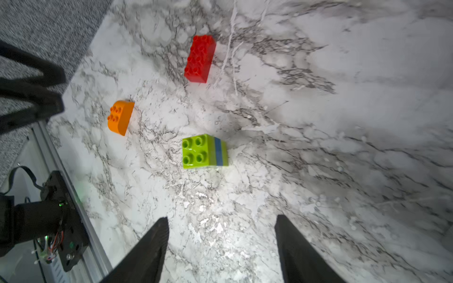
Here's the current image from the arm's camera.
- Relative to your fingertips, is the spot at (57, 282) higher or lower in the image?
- lower
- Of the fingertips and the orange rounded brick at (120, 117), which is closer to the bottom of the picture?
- the fingertips
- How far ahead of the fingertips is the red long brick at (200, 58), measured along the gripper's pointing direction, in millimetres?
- 198 millimetres
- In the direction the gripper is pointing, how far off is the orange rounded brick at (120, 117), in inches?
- 8.5 inches
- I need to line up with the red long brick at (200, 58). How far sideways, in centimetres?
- left: 3.3 centimetres
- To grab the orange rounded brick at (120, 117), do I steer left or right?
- left
